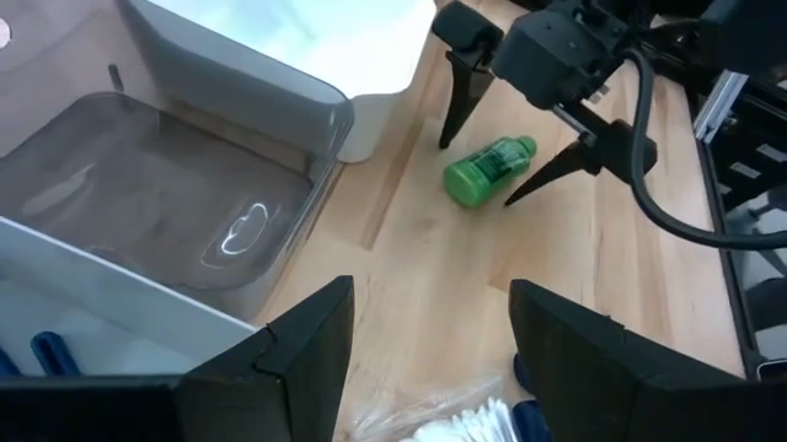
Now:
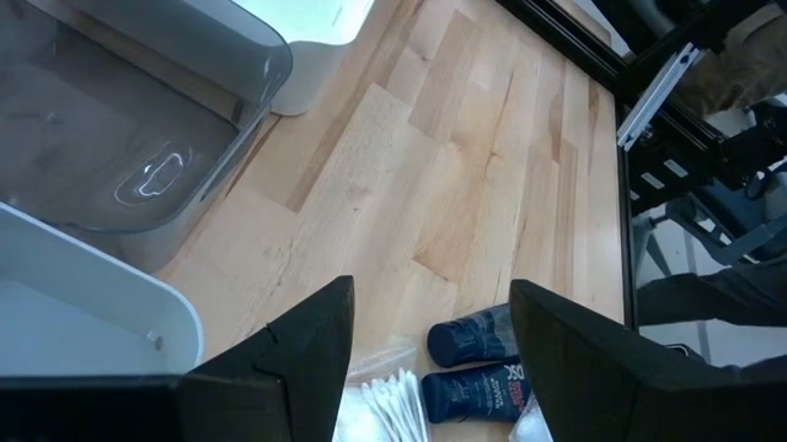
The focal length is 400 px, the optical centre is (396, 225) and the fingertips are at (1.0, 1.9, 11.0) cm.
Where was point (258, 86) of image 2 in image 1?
[325, 140]
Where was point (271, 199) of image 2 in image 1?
[345, 240]
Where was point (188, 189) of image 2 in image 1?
[275, 244]
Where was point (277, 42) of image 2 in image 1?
[339, 99]
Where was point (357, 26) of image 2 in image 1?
[410, 71]
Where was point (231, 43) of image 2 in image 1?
[299, 106]
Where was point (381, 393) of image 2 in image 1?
[473, 425]
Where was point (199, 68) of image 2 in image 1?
[272, 131]
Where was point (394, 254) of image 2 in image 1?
[468, 281]
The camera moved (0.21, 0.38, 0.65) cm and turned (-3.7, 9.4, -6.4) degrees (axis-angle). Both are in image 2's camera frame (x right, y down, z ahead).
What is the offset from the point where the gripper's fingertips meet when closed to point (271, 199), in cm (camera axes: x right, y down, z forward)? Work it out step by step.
In image 1: (345, 240)
Lens distortion: small
Corrected for the turn = (345, 240) rotated by (3.7, -9.4, 6.4) degrees = (276, 204)
Parallax in x = 276 - 271 = 5 px, too small to triangulate
Estimated depth ≈ 26.2 cm
Right of the camera = (x - centre x) · depth / focal length = (271 - 396) · 26.2 / 400 = -8.2 cm
Down from the camera = (y - centre y) · depth / focal length = (199 - 225) · 26.2 / 400 = -1.7 cm
Offset = (right, down, depth) - fingertips = (-8.2, -1.7, 26.2) - (1.0, 1.9, 11.0) = (-9.2, -3.6, 15.2) cm
Would the fingertips close on that exact spot? no
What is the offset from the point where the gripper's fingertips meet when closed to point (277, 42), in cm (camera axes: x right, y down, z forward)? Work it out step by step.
In image 1: (339, 99)
Lens distortion: small, but there's too little parallax to triangulate reliably
Estimated depth ≈ 21.6 cm
Right of the camera = (x - centre x) · depth / focal length = (277 - 396) · 21.6 / 400 = -6.4 cm
Down from the camera = (y - centre y) · depth / focal length = (42 - 225) · 21.6 / 400 = -9.9 cm
Offset = (right, down, depth) - fingertips = (-6.4, -9.9, 21.6) - (1.0, 1.9, 11.0) = (-7.4, -11.8, 10.6) cm
Would the fingertips close on that exact spot? no
